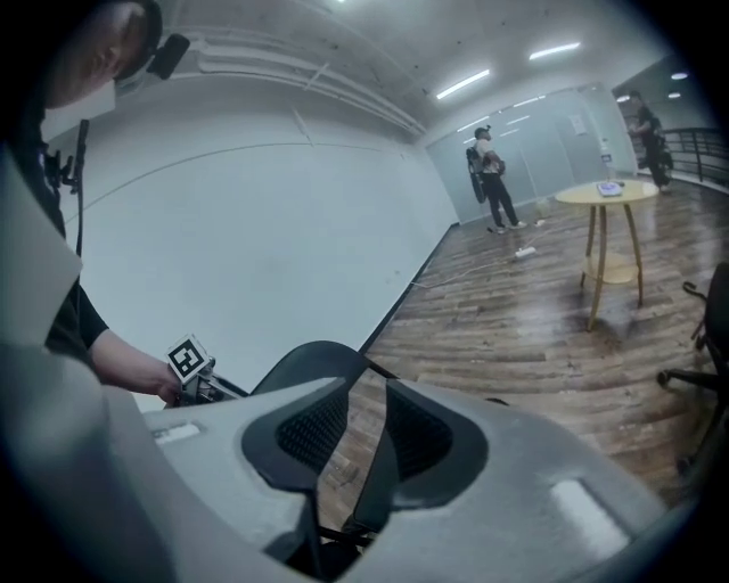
Prompt: Estimate how far the point at (376, 318) lies from the point at (398, 284) in the physical scene. Report lengths in feet. Number only.
Response: 1.9

Prompt: What is the depth value of the point at (322, 232)? Report lengths in feet. Number only.
Response: 4.7

Prompt: the point at (429, 158) vs the point at (376, 318), which is further away
Response: point at (429, 158)

Prompt: Measure how far the point at (255, 262) and the point at (259, 285) are from each other. Report lengths in feet. Number only.
Response: 0.5

Prompt: Tell me which of the point at (398, 284) and the point at (449, 379) sits nearer to the lens.
Response: point at (449, 379)

